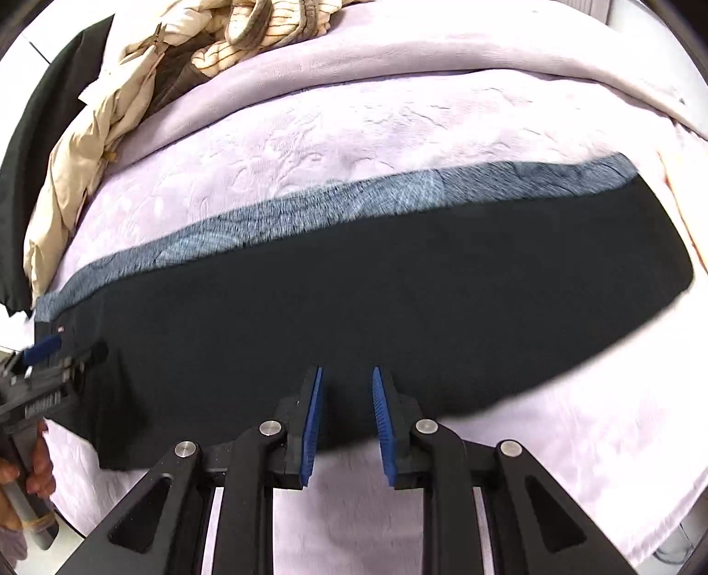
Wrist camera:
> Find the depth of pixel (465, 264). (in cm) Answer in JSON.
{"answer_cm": 16.6}
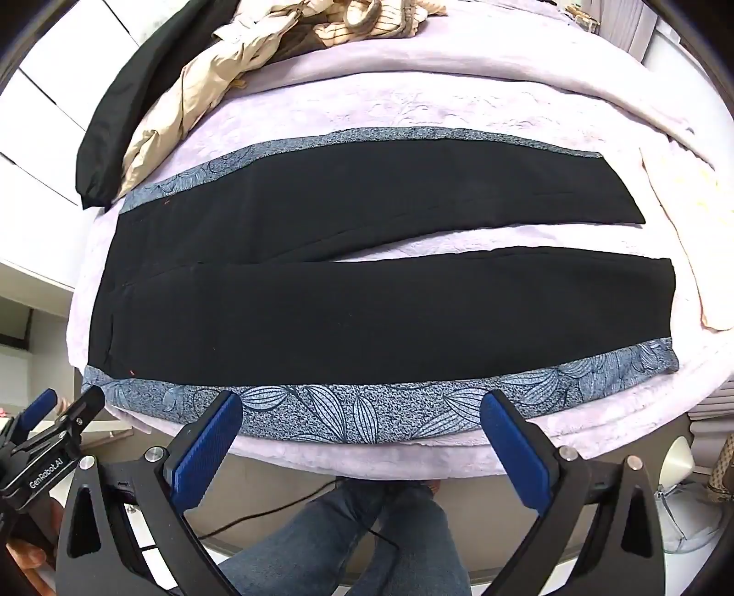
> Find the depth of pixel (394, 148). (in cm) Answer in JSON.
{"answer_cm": 26.3}
